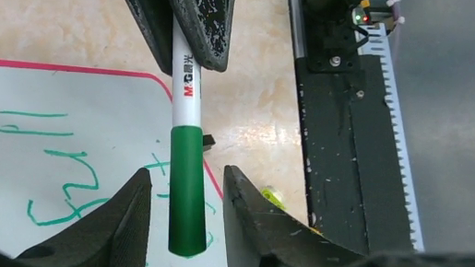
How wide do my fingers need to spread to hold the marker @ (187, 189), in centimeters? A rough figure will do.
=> About 1 centimeter.
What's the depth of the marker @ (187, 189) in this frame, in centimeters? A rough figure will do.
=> About 13 centimeters.
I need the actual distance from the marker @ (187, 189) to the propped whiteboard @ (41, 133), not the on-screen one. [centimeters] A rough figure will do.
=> approx 20 centimeters
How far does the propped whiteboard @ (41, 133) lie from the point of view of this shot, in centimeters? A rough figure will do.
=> About 30 centimeters from the camera.
